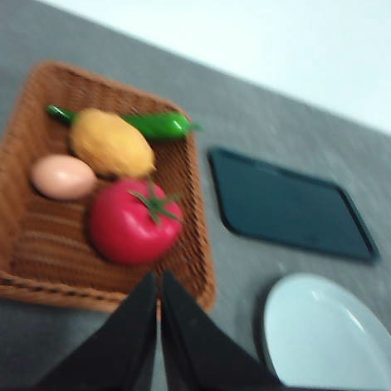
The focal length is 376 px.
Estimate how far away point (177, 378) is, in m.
0.093
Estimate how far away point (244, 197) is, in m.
0.516
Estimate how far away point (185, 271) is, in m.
0.336
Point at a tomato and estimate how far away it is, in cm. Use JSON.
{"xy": [133, 224], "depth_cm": 30.5}
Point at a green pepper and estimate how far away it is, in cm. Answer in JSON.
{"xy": [157, 125], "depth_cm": 43.3}
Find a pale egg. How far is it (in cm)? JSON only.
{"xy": [62, 176], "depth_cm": 34.5}
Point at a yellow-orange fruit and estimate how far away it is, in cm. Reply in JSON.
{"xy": [112, 143], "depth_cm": 37.7}
